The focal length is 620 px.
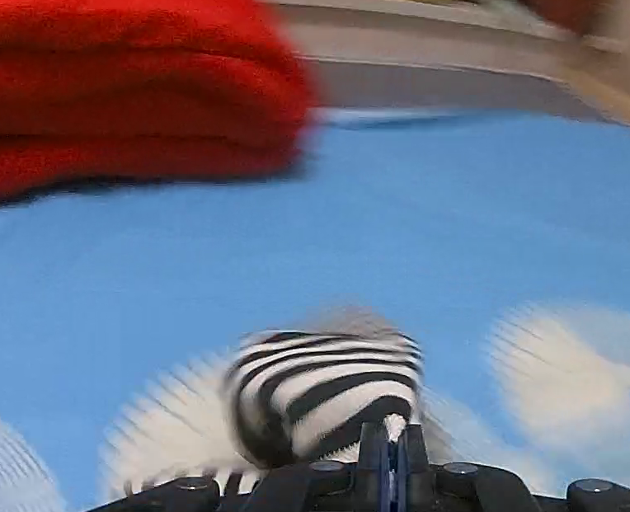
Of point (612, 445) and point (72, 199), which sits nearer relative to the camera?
point (612, 445)

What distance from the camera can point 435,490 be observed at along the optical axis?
10.2 cm

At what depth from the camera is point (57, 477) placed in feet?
1.085

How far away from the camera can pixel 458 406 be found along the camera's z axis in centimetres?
42.4

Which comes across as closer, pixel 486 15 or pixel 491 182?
pixel 491 182

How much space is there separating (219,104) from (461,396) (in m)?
0.380

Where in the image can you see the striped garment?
(328,389)

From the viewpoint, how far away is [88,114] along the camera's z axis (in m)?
0.573

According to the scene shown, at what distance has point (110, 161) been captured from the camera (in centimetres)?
61.8

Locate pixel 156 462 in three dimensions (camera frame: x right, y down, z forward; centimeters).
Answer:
(-10.0, 12.5, 35.4)

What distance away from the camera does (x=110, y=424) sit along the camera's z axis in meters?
0.374

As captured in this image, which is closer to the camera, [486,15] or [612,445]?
[612,445]

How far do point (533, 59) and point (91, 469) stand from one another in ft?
4.294

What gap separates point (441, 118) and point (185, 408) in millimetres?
691

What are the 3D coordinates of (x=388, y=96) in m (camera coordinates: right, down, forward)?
(0.119, -0.268, 0.997)

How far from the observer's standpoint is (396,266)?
1.883 ft

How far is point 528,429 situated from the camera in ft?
1.347

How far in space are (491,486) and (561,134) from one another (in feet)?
3.279
